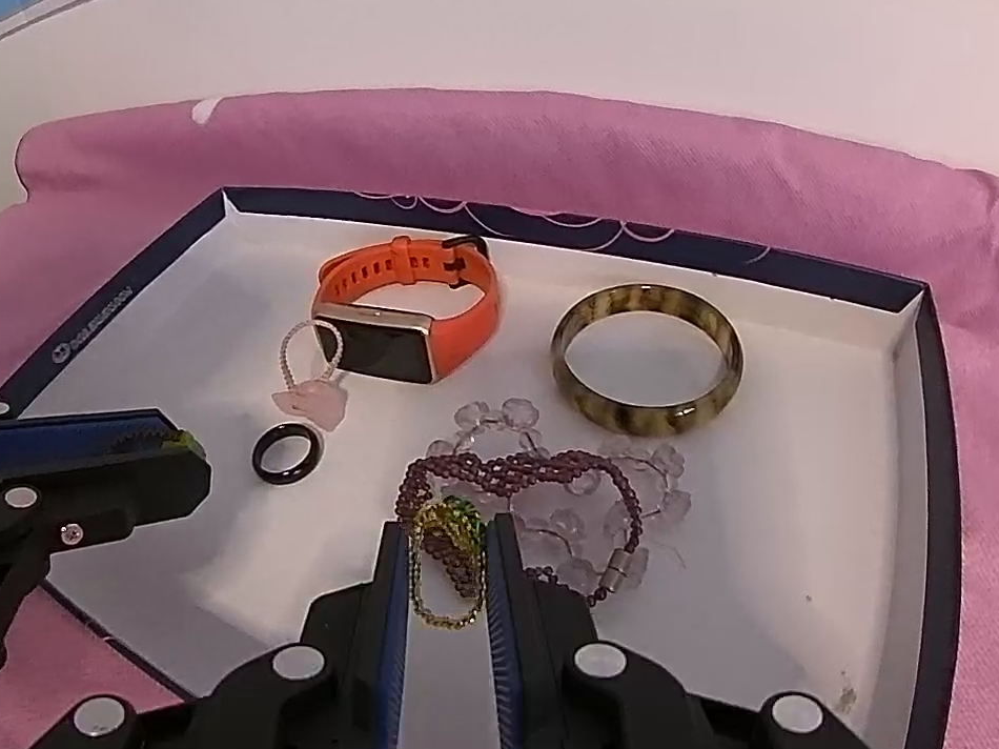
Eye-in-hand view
Would someone who claims the tray at x=815, y=544 lies left of the image centre be mistaken?
Answer: yes
To look directly at the tray at x=815, y=544, should a person facing the camera head-on turn left or right?
Answer: left
